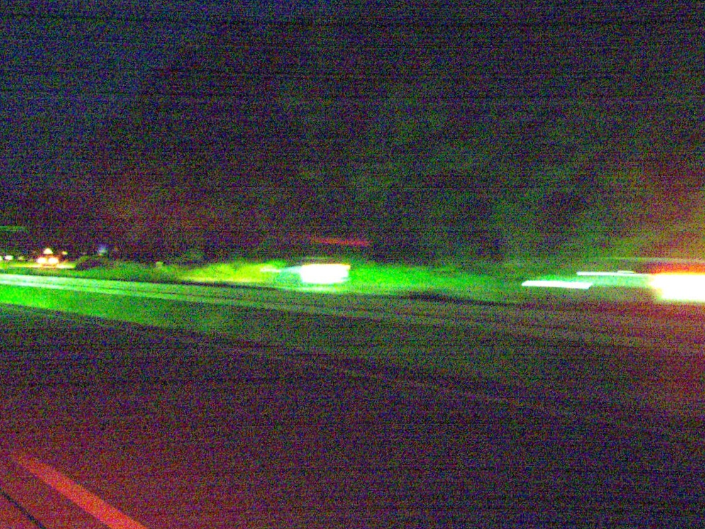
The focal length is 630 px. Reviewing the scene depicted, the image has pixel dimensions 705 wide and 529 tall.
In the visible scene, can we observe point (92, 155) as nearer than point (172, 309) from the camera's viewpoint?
No

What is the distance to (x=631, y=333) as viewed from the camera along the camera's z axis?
5937 millimetres

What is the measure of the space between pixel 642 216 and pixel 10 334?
83.7ft

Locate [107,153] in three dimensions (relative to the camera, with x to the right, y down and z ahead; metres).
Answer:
(-22.00, -9.93, 60.37)

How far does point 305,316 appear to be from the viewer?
409 inches

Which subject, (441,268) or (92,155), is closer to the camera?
(441,268)

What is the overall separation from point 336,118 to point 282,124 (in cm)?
1014

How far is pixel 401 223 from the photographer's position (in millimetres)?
34214

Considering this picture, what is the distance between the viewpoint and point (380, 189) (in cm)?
3135

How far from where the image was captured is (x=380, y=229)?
3475 cm

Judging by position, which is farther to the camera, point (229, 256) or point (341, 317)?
point (229, 256)

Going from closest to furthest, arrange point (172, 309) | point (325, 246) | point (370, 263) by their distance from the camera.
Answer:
1. point (172, 309)
2. point (370, 263)
3. point (325, 246)

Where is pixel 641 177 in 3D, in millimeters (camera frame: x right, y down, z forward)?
(11515, -3363, 23679)

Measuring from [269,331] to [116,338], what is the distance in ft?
8.97

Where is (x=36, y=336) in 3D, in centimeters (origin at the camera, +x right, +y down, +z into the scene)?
(-535, 120, 1170)

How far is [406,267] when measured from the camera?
3456 centimetres

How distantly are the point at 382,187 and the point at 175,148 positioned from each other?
23988 mm

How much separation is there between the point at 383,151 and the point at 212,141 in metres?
20.4

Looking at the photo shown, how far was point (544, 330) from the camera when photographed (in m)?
6.60

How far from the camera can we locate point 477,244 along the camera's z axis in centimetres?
3387

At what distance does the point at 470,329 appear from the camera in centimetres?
783

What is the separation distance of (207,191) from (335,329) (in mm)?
44353

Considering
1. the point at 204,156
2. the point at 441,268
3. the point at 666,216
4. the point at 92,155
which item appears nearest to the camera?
the point at 666,216
